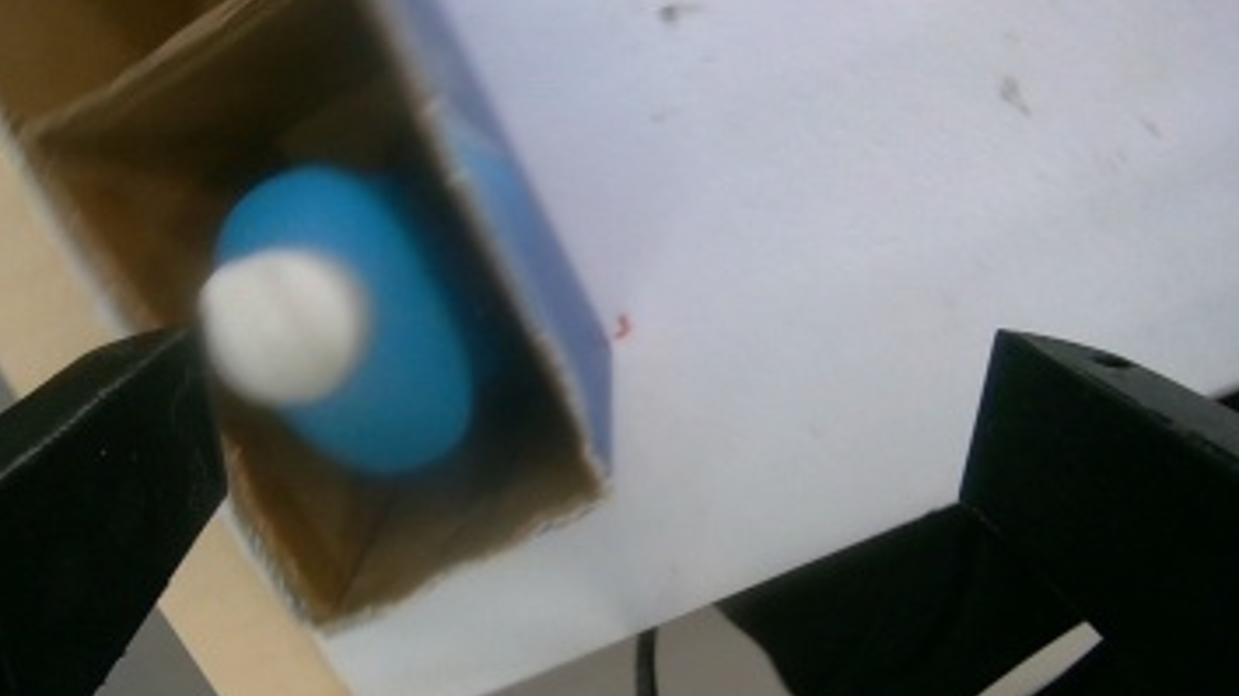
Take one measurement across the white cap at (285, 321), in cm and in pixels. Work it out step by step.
Real size ≈ 3.3 cm
Opposite edges: (285, 250), (285, 403)
Size in pixels = 403 − 250 = 153 px
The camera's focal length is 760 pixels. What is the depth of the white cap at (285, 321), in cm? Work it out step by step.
Depth = focal length × real size / size in pixels = 760 × 3.3 / 153 = 16.4 cm
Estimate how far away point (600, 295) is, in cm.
34.4
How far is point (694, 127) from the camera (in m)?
0.326
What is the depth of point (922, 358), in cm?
33.7
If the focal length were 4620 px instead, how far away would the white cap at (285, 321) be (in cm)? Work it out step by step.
Depth = focal length × real size / size in pixels = 4620 × 3.3 / 153 = 99.6 cm
